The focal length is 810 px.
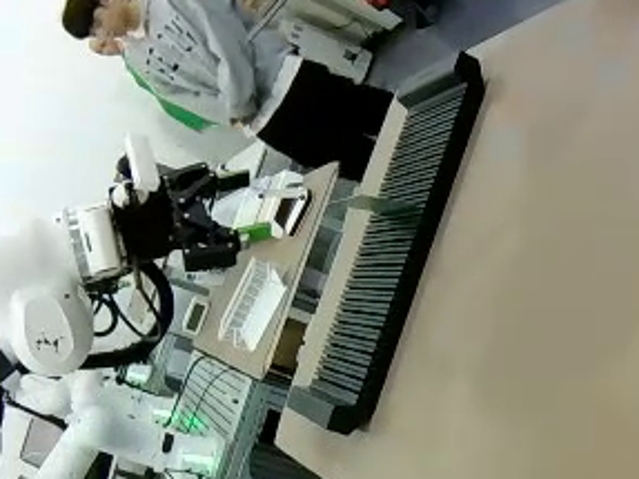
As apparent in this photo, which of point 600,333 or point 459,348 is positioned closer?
point 600,333

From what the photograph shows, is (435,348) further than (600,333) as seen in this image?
Yes

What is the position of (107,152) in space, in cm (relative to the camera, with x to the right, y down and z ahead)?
(-135.1, -57.4, 499.9)

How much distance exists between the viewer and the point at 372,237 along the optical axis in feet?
3.47

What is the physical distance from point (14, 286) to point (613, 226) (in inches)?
24.89

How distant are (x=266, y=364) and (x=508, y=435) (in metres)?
1.46

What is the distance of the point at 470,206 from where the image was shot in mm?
876

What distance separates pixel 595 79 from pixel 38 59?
4694 mm

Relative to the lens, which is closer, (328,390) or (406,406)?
(406,406)

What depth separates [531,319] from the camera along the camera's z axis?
67.7 cm

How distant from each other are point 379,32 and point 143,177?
4.31 metres

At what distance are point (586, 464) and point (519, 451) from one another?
90mm

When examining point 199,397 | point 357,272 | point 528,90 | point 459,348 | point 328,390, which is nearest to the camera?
point 459,348

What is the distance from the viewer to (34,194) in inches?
191.01

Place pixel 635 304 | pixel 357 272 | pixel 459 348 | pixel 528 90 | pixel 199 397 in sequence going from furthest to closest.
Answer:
pixel 199 397, pixel 357 272, pixel 528 90, pixel 459 348, pixel 635 304

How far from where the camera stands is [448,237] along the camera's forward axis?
2.951 ft

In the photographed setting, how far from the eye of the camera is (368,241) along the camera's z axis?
107.5 centimetres

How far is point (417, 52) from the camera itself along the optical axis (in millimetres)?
4462

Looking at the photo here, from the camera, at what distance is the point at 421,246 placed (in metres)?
0.93

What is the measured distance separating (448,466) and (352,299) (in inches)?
14.13

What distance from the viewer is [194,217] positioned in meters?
0.91

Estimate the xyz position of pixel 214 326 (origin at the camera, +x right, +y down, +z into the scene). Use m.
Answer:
(-0.350, 0.282, 2.638)

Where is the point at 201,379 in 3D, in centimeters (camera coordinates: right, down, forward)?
(-40.9, 47.0, 269.1)
